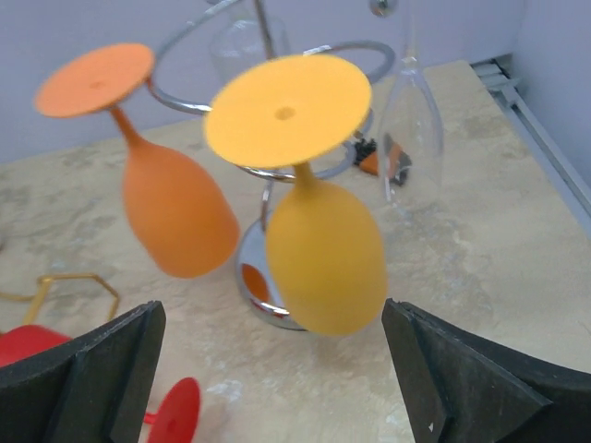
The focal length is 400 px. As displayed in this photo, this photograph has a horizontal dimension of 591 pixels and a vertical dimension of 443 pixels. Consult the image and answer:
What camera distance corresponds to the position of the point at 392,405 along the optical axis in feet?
1.038

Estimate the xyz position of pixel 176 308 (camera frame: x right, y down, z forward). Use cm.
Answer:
(-12.3, 9.0, 40.9)

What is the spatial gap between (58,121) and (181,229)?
0.446 meters

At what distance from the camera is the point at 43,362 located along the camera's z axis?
0.082 metres

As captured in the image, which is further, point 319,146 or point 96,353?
point 319,146

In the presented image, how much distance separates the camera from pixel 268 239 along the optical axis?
9.77 inches

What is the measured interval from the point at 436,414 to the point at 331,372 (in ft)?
0.824

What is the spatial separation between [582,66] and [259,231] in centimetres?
39.3

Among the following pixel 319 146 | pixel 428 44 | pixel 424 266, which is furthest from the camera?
pixel 428 44

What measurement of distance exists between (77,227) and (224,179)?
0.205m

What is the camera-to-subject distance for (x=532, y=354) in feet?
1.056

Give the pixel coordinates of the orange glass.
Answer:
(177, 221)

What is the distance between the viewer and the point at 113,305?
42.3 cm

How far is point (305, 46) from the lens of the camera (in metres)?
0.553

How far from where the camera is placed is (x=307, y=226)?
22.5cm

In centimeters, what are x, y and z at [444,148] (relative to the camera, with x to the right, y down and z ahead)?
(17.6, -8.7, 48.1)

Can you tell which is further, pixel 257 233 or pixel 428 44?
pixel 428 44

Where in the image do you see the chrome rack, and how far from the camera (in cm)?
(256, 254), 41.4 cm

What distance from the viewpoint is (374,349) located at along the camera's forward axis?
1.137 ft
